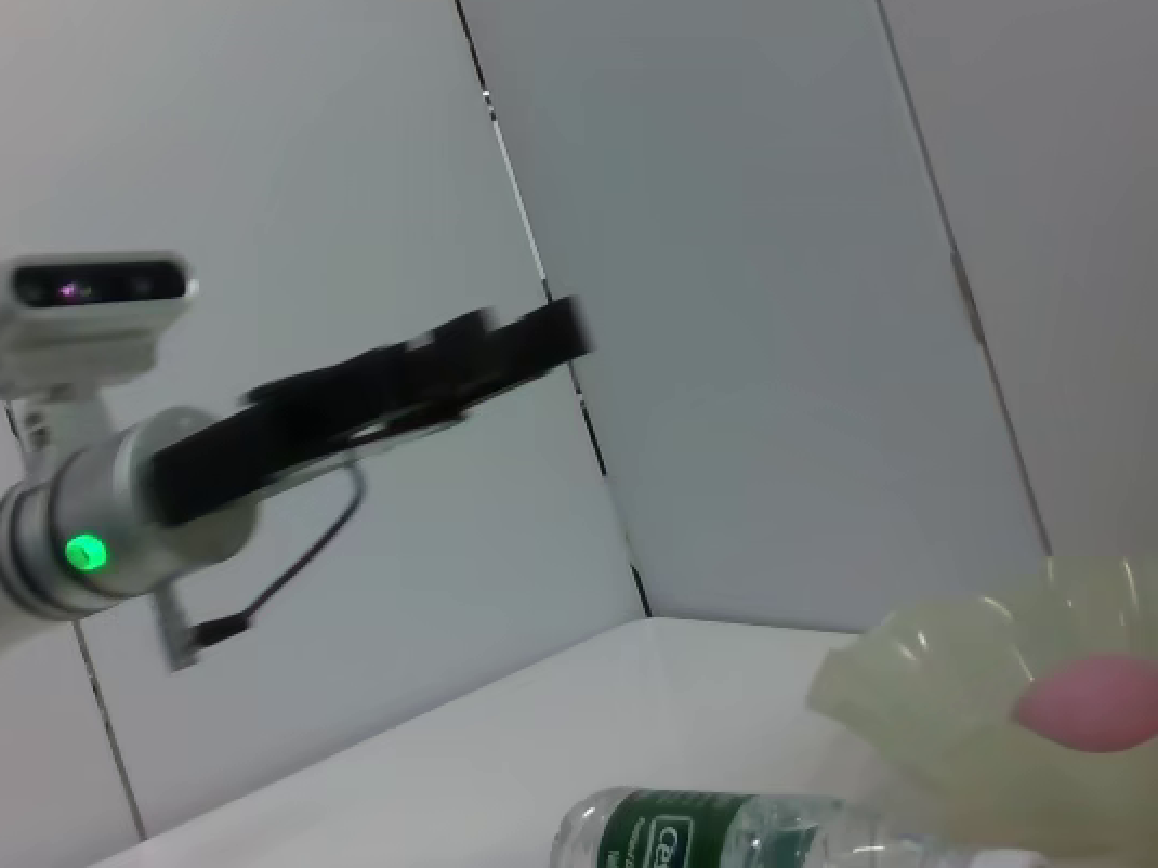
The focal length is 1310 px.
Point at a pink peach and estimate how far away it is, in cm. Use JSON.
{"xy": [1094, 698], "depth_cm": 48.7}
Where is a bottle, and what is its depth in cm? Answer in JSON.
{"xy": [704, 836], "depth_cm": 44.8}
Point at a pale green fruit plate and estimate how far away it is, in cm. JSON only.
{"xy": [953, 698], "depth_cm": 59.0}
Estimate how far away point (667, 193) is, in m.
0.849
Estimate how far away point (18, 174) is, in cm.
87.0
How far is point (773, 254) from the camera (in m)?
0.777
